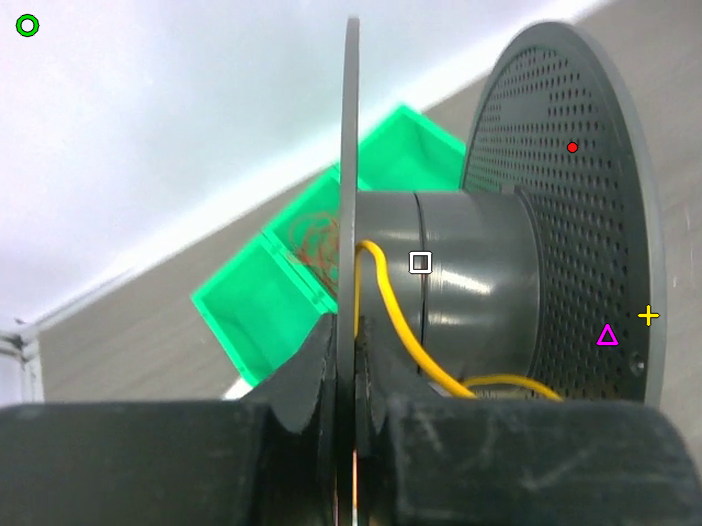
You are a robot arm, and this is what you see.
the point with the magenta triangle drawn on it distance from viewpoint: 0.120 meters
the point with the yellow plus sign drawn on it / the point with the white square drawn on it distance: 0.070 meters
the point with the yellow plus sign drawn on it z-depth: 0.105 meters
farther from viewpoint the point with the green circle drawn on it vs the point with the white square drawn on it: The point with the green circle drawn on it
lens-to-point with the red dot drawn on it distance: 0.141 meters
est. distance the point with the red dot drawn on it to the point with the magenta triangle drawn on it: 0.057 meters
